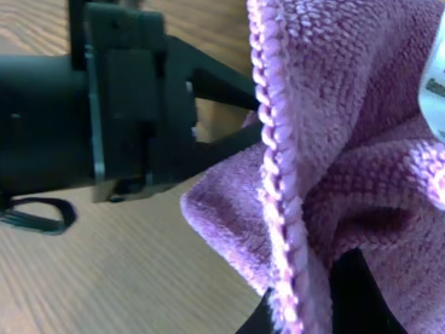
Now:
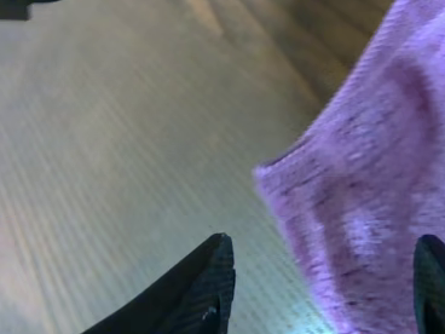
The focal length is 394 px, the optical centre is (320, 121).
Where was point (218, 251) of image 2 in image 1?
on the gripper
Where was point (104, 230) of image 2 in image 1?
[77, 258]
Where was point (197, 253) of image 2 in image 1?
on the gripper
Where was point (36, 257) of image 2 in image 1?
[29, 295]
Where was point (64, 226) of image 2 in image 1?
[48, 265]
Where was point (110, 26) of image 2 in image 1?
hidden
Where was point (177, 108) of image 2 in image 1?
hidden
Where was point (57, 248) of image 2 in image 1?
[44, 283]
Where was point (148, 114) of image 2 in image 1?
hidden
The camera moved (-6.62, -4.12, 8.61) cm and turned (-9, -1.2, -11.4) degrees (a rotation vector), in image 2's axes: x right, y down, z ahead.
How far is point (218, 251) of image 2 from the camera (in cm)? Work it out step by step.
Match in image 1: it moves with the camera, so can't triangulate
Depth ≈ 9.2 cm
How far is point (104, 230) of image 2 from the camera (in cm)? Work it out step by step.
Match in image 1: (77, 258)
Lens distortion: small
Without the rotation = (77, 258) rotated by (9, 1.2, 11.4) degrees = (80, 144)
Shift in y = 144 - 230 = -86 px
Pixels from centre = 144 - 121 = 23 px
Depth = (focal length × move down - pixels from centre × move ahead) / shift = (394 × (-4.12) - 23 × 8.61) / (-86) = (-1623.28 - 198.03) / (-86) = -1821.31 / (-86) = 21.2 cm
